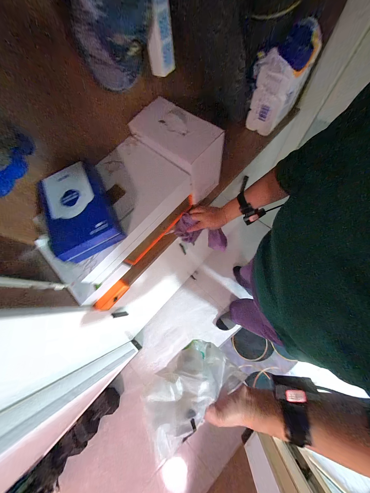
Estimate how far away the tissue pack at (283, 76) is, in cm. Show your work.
Endpoints: (309, 16), (251, 130)
Real span ~ 43.7 cm
Apparent span = sqrt((309 - 251)**2 + (130 - 16)**2) = 128 px
Focal length ~ 160 px
Depth = focal length * real span / apparent span = 160 * 43.7 / 128 = 54.6 cm
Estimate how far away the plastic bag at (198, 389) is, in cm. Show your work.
Endpoints: (237, 366), (154, 452)
Real span ~ 20.8 cm
Apparent span = sqrt((237 - 154)**2 + (452 - 366)**2) = 120 px
Depth = focal length * real span / apparent span = 160 * 20.8 / 120 = 27.7 cm
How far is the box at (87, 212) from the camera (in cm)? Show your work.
Endpoints: (57, 172), (93, 255)
Real span ~ 22.0 cm
Apparent span = sqrt((93 - 57)**2 + (255 - 172)**2) = 90 px
Depth = focal length * real span / apparent span = 160 * 22.0 / 90 = 39.1 cm
